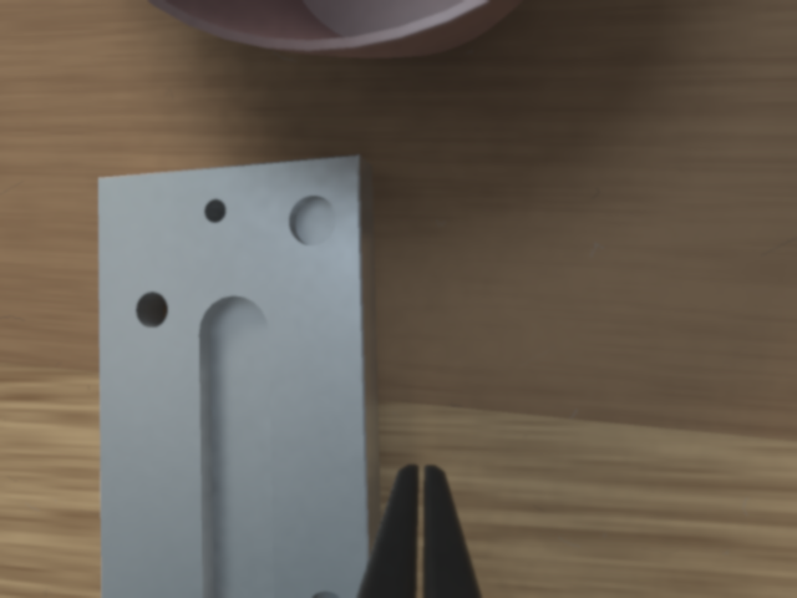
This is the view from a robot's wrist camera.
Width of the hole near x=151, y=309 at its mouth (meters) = 0.010
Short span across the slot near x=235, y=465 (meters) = 0.020
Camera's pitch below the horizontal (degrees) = 77
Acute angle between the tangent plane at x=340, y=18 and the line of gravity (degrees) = 90
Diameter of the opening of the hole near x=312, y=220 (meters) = 0.013
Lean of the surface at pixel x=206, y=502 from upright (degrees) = 4
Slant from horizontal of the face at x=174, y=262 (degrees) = 0
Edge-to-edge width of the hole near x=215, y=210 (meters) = 0.006
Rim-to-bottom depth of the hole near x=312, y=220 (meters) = 0.005
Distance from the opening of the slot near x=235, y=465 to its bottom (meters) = 0.006
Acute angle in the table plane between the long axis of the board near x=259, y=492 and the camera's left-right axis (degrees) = 88
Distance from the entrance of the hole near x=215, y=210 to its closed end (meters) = 0.009
